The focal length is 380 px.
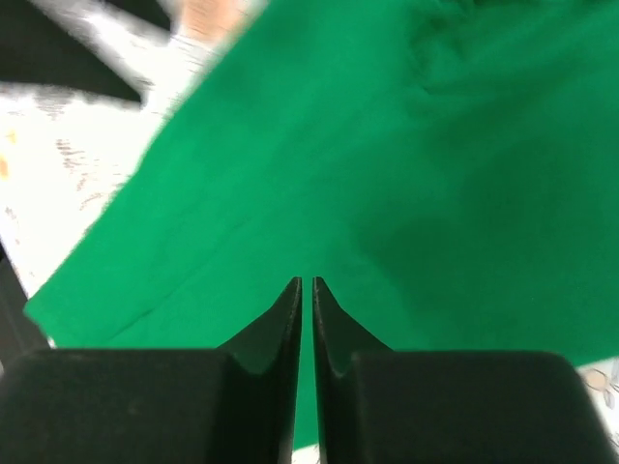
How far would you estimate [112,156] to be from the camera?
0.275 metres

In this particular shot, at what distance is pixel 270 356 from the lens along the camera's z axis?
7.4cm

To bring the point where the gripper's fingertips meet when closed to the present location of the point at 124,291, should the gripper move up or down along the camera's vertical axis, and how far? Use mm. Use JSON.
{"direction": "down", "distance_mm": 22}

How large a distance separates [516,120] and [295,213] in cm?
11.0

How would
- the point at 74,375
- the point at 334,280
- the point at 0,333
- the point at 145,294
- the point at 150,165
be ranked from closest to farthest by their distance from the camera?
the point at 74,375, the point at 334,280, the point at 150,165, the point at 145,294, the point at 0,333

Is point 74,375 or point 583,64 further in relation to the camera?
point 583,64

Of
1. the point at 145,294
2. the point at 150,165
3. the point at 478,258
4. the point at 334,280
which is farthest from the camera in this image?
the point at 145,294

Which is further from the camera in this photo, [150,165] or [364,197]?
[150,165]

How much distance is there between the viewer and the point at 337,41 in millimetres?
178

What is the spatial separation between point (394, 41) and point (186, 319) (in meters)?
0.205

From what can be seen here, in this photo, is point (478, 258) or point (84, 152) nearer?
point (478, 258)

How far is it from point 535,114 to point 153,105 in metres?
0.218

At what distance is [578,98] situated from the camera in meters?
0.137

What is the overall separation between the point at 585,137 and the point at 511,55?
4.2 centimetres

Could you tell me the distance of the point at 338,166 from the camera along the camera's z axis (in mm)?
188

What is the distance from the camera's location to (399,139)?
171 millimetres

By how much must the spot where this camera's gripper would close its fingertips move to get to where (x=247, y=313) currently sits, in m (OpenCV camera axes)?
(-0.036, 0.027, 0.077)

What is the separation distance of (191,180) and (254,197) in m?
0.047

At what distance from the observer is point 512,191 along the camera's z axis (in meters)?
0.152

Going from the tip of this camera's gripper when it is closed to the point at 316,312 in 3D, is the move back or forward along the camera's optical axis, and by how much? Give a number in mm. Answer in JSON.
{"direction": "back", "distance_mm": 42}

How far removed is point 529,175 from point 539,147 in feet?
0.036

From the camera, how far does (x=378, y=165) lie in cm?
17.7

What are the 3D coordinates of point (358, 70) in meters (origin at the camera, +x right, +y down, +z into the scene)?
(0.023, -0.077, 0.176)

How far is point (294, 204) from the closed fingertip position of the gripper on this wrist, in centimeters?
6.6

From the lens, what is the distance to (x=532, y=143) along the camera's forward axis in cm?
14.6

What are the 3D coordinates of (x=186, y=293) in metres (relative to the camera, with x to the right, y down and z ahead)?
(-0.082, 0.038, 0.251)

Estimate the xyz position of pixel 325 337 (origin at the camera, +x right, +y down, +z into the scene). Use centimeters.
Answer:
(0.4, 2.3, 8.7)
